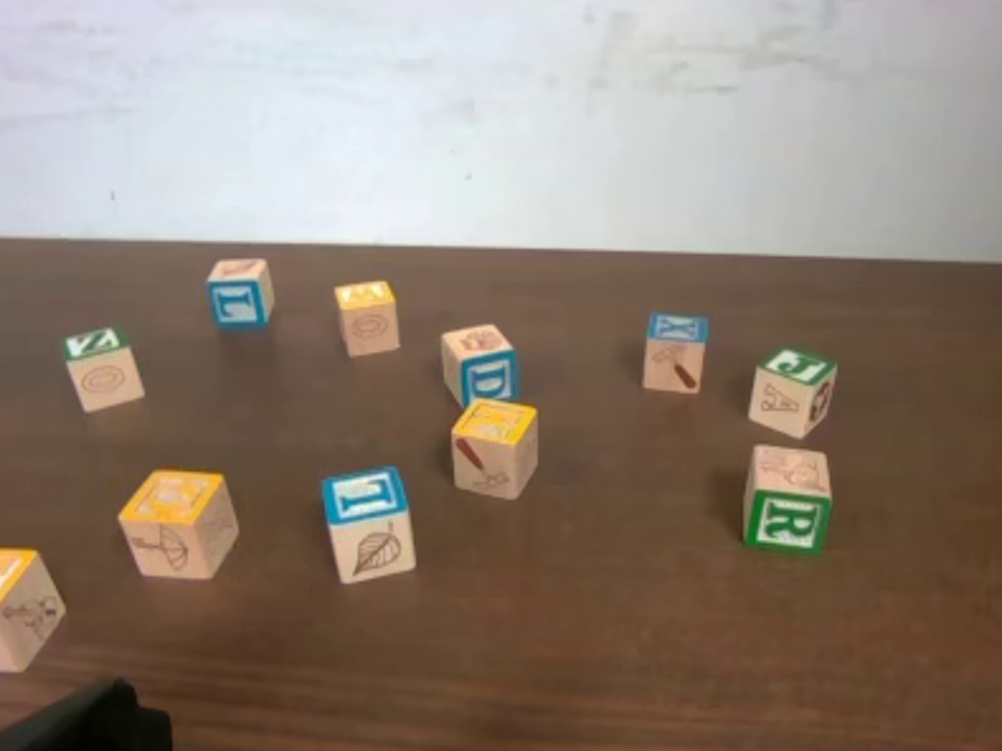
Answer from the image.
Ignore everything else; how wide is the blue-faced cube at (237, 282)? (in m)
That'd be about 0.037 metres.
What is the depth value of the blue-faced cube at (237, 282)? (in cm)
Roughly 49.0 centimetres.
